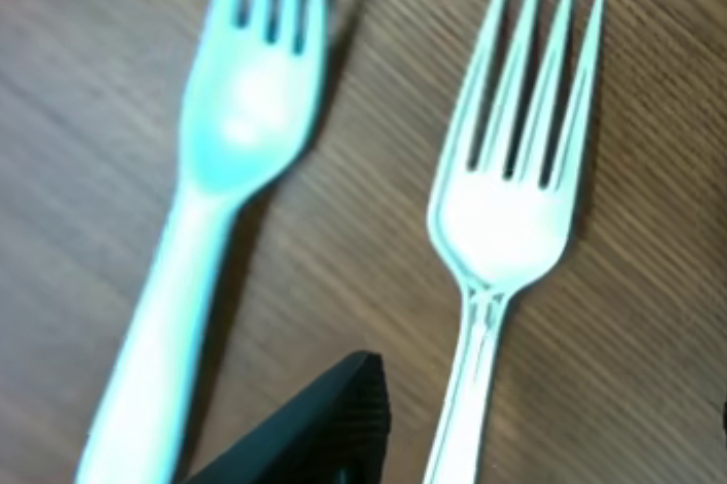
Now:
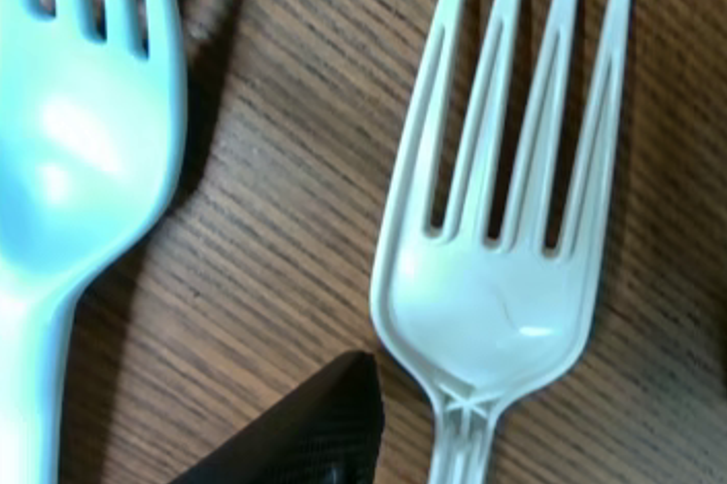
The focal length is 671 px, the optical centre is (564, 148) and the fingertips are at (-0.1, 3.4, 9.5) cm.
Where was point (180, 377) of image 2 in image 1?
[287, 279]
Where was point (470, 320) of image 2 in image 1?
[491, 232]
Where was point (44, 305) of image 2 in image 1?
[210, 219]
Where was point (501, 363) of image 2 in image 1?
[508, 268]
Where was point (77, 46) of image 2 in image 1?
[257, 46]
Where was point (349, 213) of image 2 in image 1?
[413, 165]
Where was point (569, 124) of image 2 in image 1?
[559, 107]
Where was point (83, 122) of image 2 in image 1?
[256, 95]
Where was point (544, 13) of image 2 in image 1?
[547, 37]
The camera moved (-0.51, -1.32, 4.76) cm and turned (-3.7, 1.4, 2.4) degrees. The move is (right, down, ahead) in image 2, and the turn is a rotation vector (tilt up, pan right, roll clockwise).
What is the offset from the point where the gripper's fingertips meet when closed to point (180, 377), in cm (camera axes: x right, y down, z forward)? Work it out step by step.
Match in image 1: (287, 279)
Lens distortion: small
With the camera's turn undone = (287, 279) rotated by (3.7, -1.4, -2.4) degrees = (276, 247)
Disparity in y = 247 - 377 = -130 px
Pixels from centre = 247 - 148 = 99 px
Depth = (focal length * move down - pixels from centre * move ahead) / disparity = (671 * (-1.32) - 99 * 4.76) / (-130) = (-885.72 - 471.24) / (-130) = -1356.96 / (-130) = 10.4 cm
Right of the camera = (x - centre x) * depth / focal length = (180 - 564) * 10.4 / 671 = -6.0 cm
Down from the camera = (y - centre y) * depth / focal length = (377 - 148) * 10.4 / 671 = 3.5 cm
From the fingertips = (right, down, depth) - fingertips = (-6.0, 3.5, 10.4) - (-0.1, 3.4, 9.5) = (-5.9, 0.1, 0.9) cm
Is that point where the fingertips would close? no
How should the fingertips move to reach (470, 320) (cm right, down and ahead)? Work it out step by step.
Match in image 1: (491, 232)
Lens distortion: small
With the camera's turn undone = (491, 232) rotated by (3.7, -1.4, -2.4) degrees = (478, 192)
Disparity in y = 192 - 320 = -128 px
Pixels from centre = 192 - 148 = 44 px
Depth = (focal length * move down - pixels from centre * move ahead) / disparity = (671 * (-1.32) - 44 * 4.76) / (-128) = (-885.72 - 209.44) / (-128) = -1095.16 / (-128) = 8.6 cm
Right of the camera = (x - centre x) * depth / focal length = (470 - 564) * 8.6 / 671 = -1.2 cm
Down from the camera = (y - centre y) * depth / focal length = (320 - 148) * 8.6 / 671 = 2.2 cm
From the fingertips = (right, down, depth) - fingertips = (-1.2, 2.2, 8.6) - (-0.1, 3.4, 9.5) = (-1.1, -1.2, -0.9) cm
Is that point where the fingertips would close? maybe
